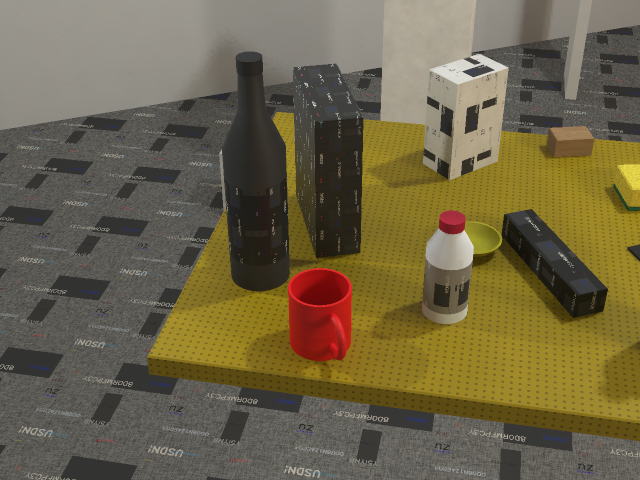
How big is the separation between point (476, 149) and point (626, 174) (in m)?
0.219

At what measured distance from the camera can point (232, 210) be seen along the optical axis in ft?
3.688

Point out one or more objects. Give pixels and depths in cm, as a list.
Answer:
- bottle [447,270]: 107.8 cm
- mug [320,322]: 103.7 cm

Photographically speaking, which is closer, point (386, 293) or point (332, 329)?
point (332, 329)

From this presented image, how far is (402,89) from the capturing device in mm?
2627

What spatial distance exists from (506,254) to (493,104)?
0.257 metres

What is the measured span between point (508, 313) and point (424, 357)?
0.445ft

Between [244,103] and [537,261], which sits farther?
[537,261]

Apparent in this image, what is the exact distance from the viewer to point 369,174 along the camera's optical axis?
1417 mm

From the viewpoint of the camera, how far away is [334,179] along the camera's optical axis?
3.849 ft

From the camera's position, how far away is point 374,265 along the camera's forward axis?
1.223m

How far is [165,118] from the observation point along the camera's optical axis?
11.792 feet

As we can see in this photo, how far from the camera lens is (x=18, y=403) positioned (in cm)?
232.0

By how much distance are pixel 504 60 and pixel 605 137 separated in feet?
2.458

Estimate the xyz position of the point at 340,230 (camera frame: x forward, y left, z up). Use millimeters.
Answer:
(1219, -27, 12)

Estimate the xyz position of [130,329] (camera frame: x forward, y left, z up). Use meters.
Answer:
(2.553, 0.520, -0.245)

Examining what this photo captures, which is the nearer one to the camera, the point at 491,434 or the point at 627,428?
the point at 627,428

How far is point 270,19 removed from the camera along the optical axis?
3675mm
